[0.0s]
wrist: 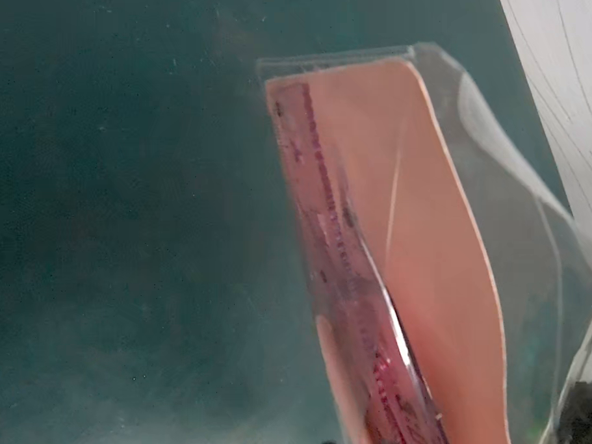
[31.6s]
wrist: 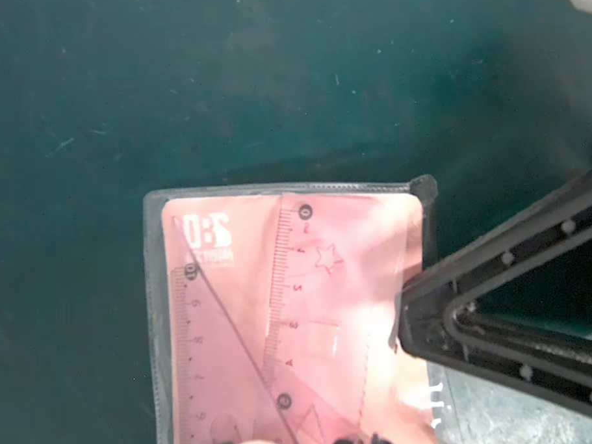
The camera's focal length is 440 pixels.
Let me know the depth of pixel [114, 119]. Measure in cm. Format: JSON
{"value_cm": 14.3}

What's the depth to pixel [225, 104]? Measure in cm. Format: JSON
{"value_cm": 14.4}

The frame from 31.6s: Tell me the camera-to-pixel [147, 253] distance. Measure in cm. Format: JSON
{"value_cm": 13.8}

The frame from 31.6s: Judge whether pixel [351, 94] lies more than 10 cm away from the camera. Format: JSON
{"value": true}

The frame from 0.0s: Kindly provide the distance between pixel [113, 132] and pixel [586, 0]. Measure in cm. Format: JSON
{"value_cm": 55.4}

